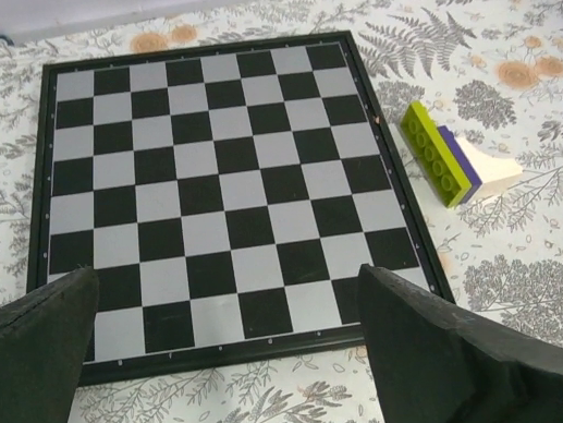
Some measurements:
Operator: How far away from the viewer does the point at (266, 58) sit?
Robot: 46.9 centimeters
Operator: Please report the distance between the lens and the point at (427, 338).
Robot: 9.7 centimeters
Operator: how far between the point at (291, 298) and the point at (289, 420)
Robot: 8.5 centimeters
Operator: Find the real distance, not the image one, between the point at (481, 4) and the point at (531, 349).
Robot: 57.6 centimeters
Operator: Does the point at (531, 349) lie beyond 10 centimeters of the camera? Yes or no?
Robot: no
